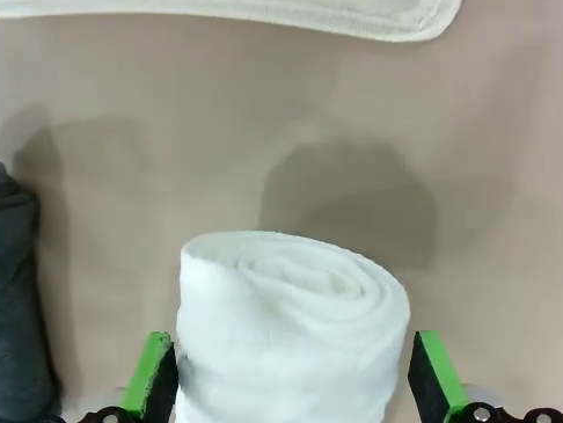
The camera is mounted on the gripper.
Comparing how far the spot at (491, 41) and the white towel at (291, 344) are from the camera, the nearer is the white towel at (291, 344).
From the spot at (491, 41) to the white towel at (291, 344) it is 12.9 centimeters.
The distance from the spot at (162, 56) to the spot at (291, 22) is 6.4 centimeters.
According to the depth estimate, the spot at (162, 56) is 18.1 centimeters from the camera.
